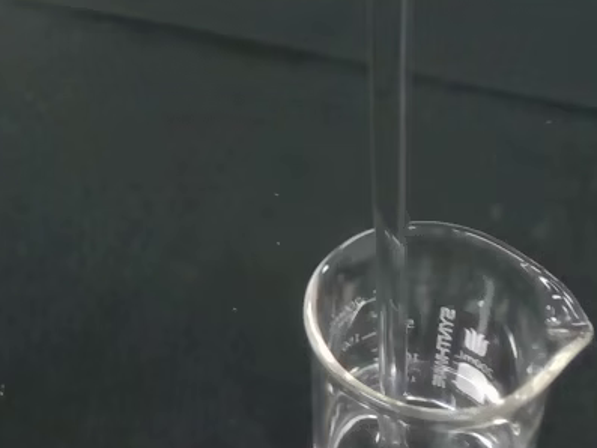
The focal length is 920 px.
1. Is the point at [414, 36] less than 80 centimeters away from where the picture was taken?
Yep
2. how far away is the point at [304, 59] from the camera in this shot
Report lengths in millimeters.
Approx. 498 millimeters
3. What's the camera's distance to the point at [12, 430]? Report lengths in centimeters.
Approx. 33.4 centimeters
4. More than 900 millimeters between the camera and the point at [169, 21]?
Nope
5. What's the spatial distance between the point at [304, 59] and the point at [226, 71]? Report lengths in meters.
Approx. 0.043 meters
